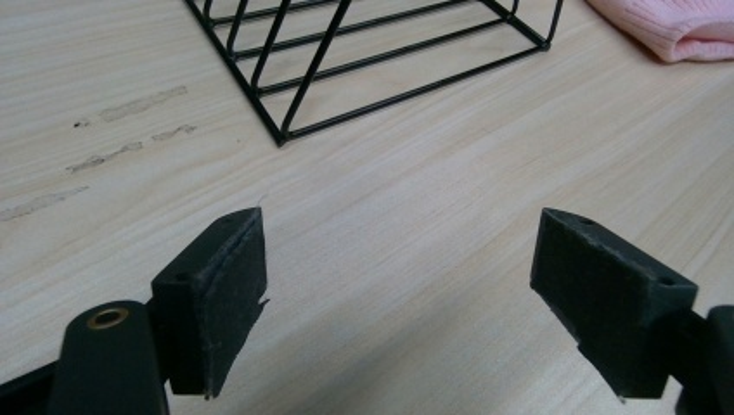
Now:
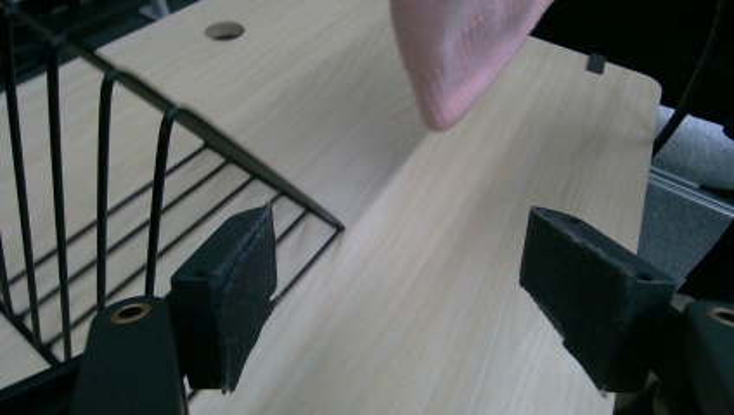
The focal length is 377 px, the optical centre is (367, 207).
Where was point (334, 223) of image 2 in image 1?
[539, 39]
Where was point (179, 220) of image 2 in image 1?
out of view
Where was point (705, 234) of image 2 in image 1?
out of view
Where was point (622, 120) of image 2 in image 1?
out of view
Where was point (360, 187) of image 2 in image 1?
[570, 25]
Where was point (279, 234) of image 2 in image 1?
[468, 30]
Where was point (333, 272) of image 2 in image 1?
[525, 82]
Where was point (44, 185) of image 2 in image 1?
out of view
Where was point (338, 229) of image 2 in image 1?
[540, 46]
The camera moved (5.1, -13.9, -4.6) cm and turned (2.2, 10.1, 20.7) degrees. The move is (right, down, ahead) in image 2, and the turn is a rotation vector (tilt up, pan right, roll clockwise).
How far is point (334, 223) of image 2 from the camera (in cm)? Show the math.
Same point in image 1: (539, 39)
Lens distortion: small
Corrected for the turn = (539, 39) rotated by (-2.2, -10.1, -20.7) degrees = (401, 28)
Parallax in y = 28 − 223 = -195 px
Pixels from centre = 28 − 207 = -179 px
Depth = (focal length × move down − pixels from centre × move ahead) / parallax = (377 × (-13.9) − (-179) × (-4.6)) / (-195) = (-5240.3 − 823.4) / (-195) = -6063.7 / (-195) = 31.1 cm
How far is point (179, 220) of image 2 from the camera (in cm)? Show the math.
Same point in image 1: out of view, so can't triangulate
Depth by eye ≈ 30.6 cm
